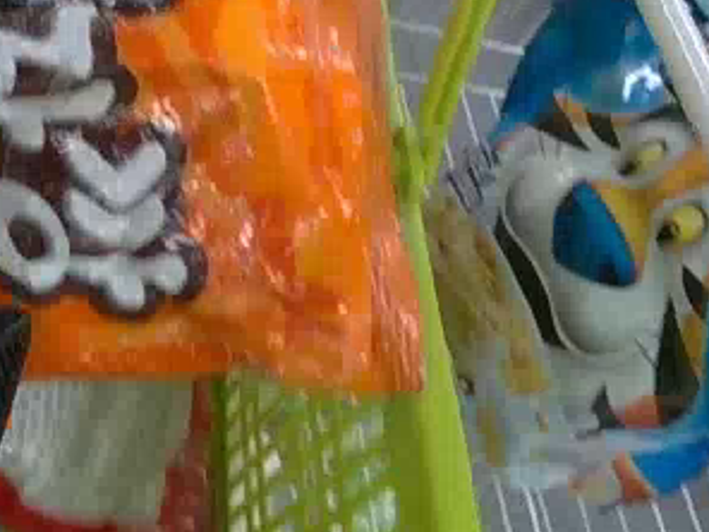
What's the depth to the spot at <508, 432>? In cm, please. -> 47.5 centimeters
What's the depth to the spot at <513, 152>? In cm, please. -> 47.8 centimeters
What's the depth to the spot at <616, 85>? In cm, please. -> 43.5 centimeters
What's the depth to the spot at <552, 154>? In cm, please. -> 46.0 centimeters
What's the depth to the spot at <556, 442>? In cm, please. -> 45.8 centimeters
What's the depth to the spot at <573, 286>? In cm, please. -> 44.2 centimeters
